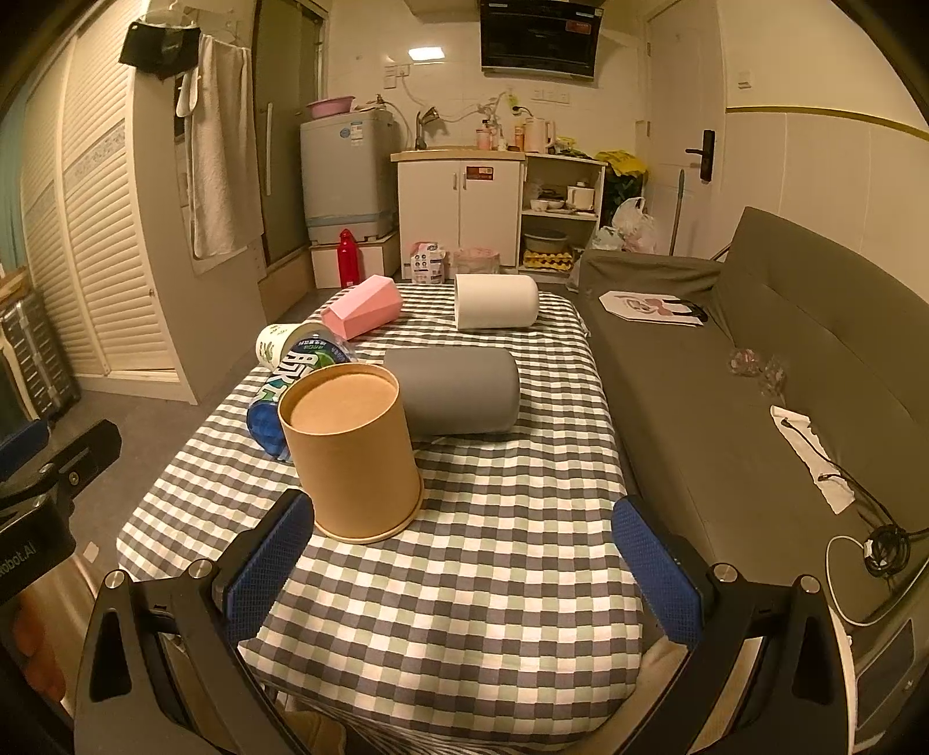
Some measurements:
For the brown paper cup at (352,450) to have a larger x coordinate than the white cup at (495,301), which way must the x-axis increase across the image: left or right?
left
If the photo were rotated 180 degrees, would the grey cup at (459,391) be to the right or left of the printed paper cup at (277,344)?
left
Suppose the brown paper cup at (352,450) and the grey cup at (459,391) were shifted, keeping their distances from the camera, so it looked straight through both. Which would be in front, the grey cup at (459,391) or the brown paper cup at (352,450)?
the brown paper cup
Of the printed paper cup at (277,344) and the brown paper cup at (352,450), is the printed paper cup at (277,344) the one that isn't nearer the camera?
yes
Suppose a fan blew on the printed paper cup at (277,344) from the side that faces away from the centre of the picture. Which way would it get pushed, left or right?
right
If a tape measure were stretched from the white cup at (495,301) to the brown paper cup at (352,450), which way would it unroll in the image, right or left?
left
